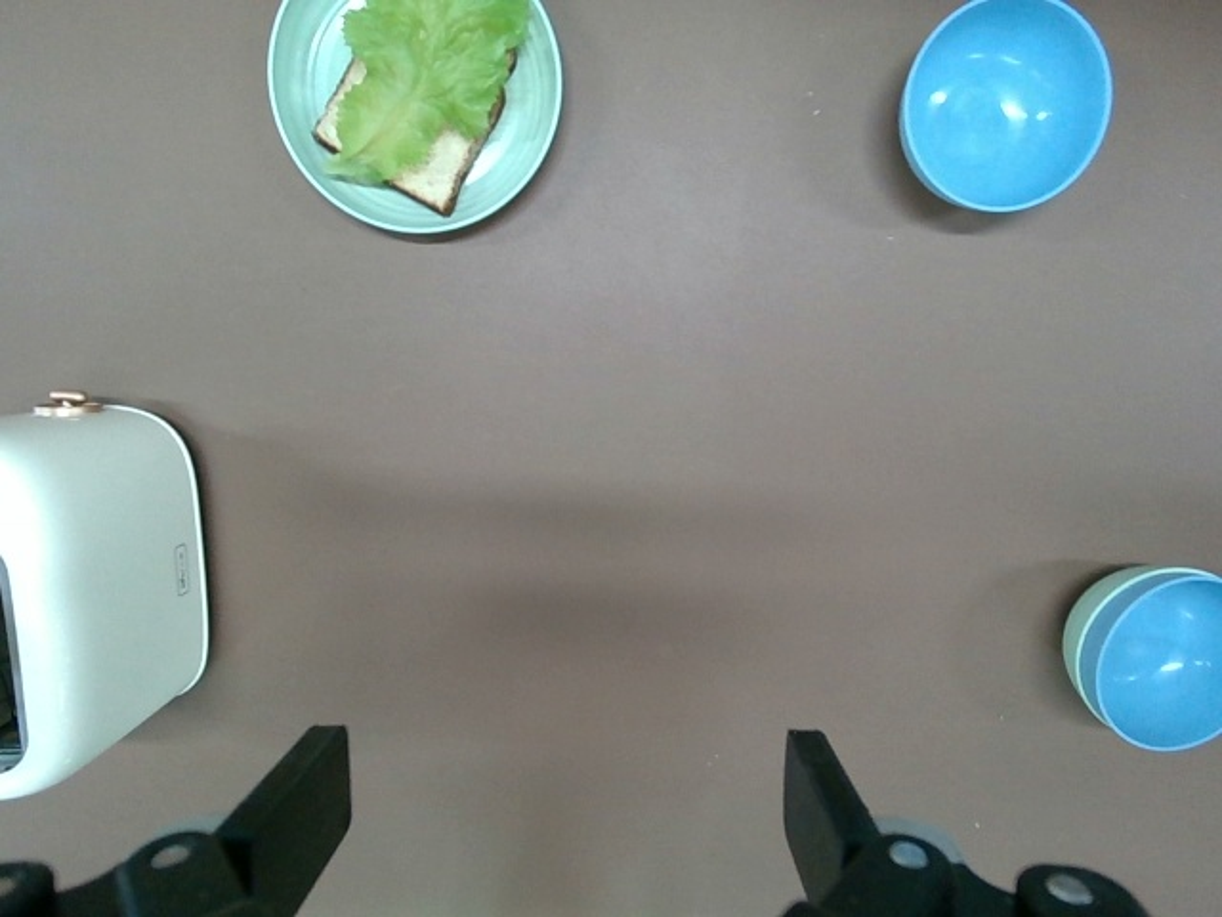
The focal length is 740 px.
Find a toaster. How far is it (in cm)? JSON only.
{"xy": [104, 587], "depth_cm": 46.0}
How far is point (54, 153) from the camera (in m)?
0.527
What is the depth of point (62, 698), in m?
0.437
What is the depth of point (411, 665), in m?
0.592
